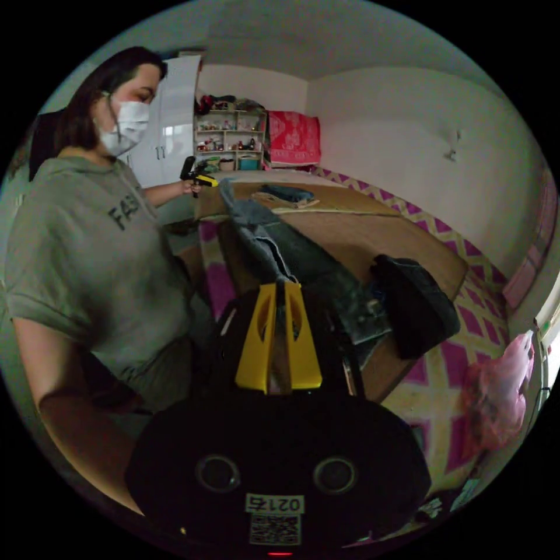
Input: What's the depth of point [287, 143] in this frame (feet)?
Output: Roughly 7.8ft.
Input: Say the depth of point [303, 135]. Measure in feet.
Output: Roughly 7.6ft.
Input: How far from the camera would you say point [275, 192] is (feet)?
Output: Roughly 3.8ft.
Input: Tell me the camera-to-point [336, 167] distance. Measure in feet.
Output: Roughly 7.8ft.
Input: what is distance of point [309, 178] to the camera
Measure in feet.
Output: Roughly 7.8ft.
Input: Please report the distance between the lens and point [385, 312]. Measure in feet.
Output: Roughly 1.5ft.
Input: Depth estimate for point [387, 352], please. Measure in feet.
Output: Roughly 1.3ft.
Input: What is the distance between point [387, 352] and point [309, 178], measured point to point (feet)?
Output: Roughly 9.1ft.
